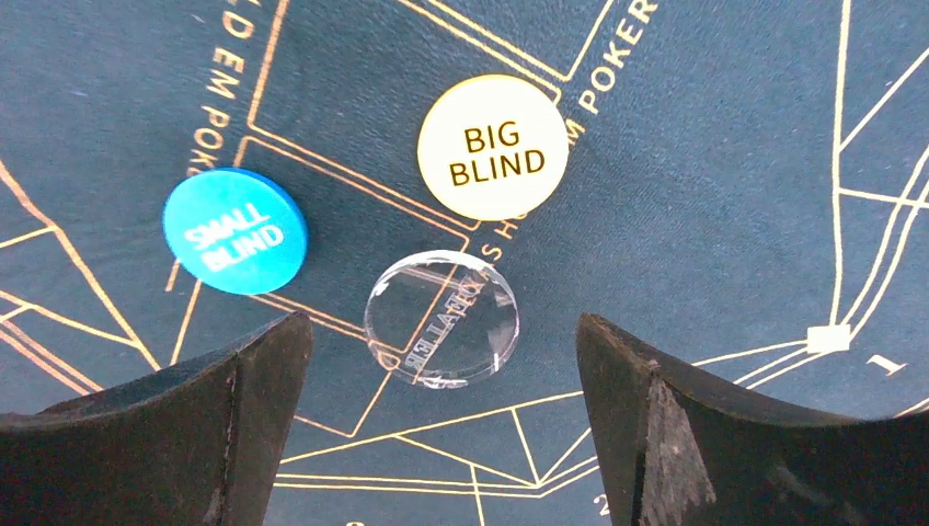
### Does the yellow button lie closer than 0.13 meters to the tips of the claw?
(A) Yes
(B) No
A

